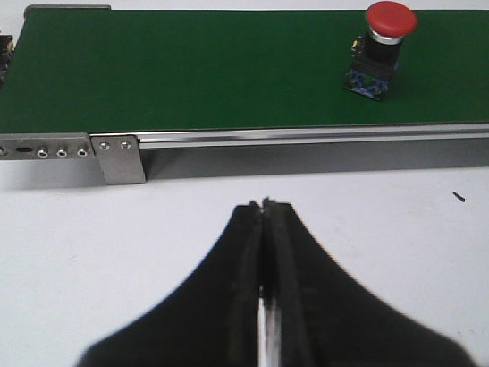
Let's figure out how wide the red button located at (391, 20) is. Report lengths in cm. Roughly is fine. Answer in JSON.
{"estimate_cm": 4}
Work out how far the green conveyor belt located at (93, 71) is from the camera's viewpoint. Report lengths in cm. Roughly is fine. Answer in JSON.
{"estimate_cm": 38}
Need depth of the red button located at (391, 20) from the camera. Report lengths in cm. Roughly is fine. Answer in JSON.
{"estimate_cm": 35}
